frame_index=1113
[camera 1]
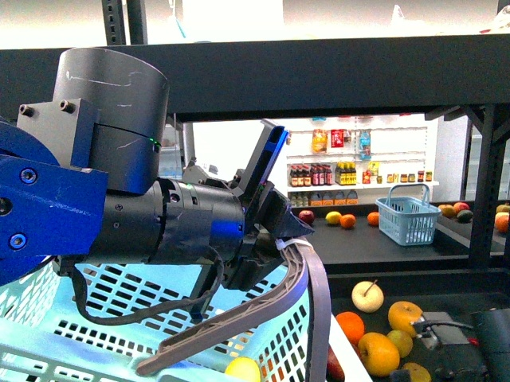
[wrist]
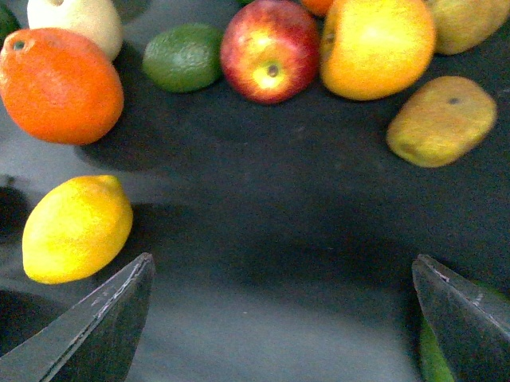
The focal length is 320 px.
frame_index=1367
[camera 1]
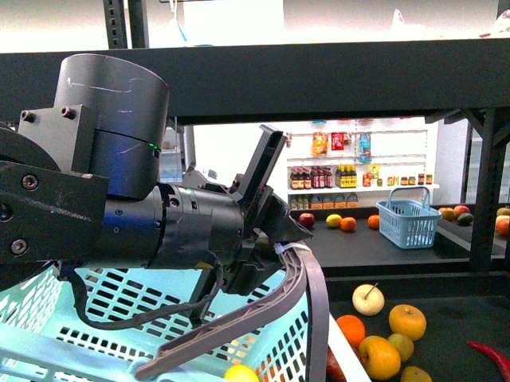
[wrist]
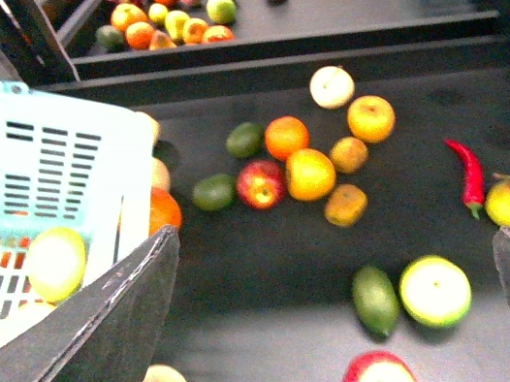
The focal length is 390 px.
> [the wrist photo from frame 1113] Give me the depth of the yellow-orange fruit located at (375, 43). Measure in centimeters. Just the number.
21.4
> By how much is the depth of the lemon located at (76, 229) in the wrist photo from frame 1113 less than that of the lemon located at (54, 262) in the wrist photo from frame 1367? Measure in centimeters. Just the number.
20.9
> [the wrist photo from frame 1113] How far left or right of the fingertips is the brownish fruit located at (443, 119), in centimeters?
11.5 right
